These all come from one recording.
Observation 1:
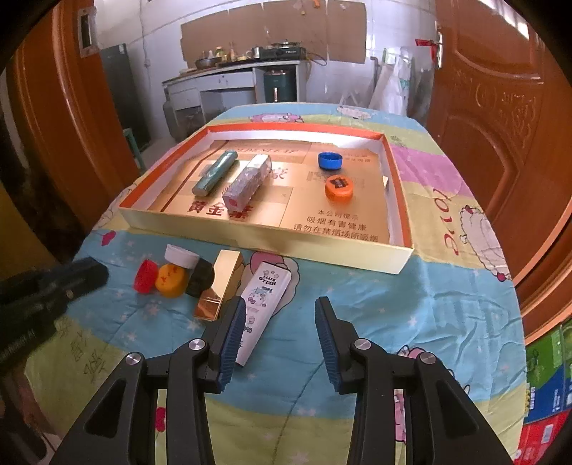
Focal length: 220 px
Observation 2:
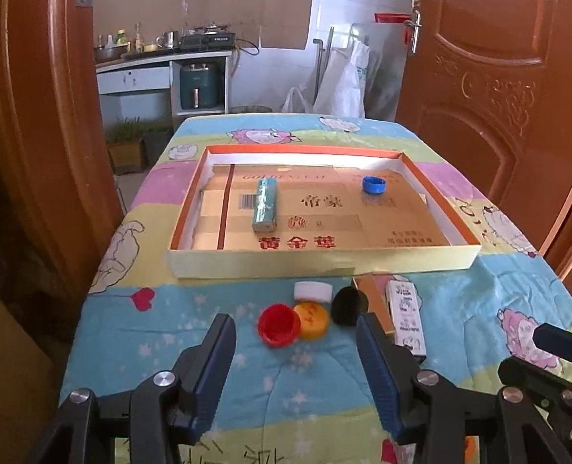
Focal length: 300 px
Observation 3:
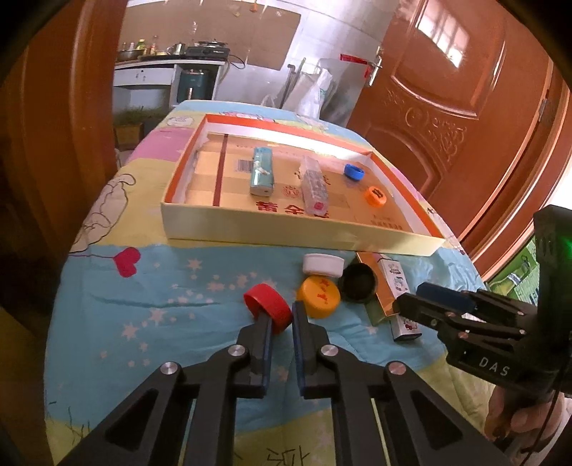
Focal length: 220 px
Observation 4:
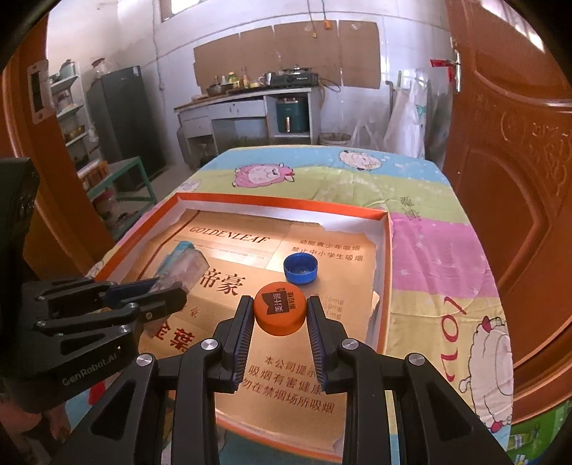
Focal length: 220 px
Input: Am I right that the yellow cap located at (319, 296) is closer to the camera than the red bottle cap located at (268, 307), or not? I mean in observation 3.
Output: nope
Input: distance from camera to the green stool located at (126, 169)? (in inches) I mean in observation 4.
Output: 45.6
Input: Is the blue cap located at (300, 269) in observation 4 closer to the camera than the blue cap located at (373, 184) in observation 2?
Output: yep
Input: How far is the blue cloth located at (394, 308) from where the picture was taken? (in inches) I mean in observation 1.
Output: 5.7
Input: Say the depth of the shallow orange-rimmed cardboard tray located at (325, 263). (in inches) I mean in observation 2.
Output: 10.0
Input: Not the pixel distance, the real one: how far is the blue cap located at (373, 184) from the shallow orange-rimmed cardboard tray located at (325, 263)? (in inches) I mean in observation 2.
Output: 6.2
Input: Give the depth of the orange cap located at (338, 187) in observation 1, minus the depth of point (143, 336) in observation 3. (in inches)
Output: 4.5
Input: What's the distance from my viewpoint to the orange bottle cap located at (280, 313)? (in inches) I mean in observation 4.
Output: 4.4
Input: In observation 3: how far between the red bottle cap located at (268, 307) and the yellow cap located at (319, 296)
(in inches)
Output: 1.9
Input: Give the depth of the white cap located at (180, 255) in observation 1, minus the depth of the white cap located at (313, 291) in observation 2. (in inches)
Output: -2.3
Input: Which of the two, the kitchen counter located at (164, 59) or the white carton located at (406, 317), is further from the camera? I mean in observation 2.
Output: kitchen counter
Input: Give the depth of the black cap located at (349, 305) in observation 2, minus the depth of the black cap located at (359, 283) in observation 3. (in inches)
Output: 2.6
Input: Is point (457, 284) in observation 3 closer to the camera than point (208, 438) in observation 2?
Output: nope
